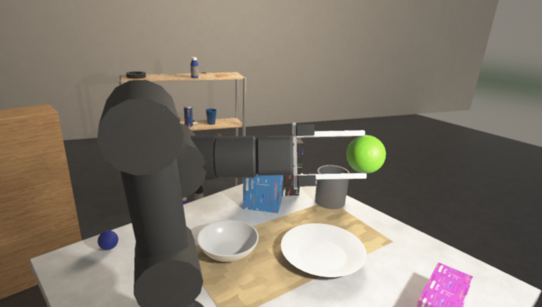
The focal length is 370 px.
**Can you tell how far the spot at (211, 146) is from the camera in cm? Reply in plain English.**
The camera is 56.2 centimetres from the spot at (211, 146).

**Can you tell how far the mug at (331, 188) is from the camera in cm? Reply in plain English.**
Around 99.6 centimetres.

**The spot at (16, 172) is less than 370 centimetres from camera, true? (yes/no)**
Yes.

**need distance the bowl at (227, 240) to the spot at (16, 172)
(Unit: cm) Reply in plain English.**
That's roughly 135.5 centimetres.

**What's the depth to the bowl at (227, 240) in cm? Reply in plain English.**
Maybe 86.2 centimetres.

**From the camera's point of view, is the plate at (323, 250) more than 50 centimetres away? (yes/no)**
Yes.

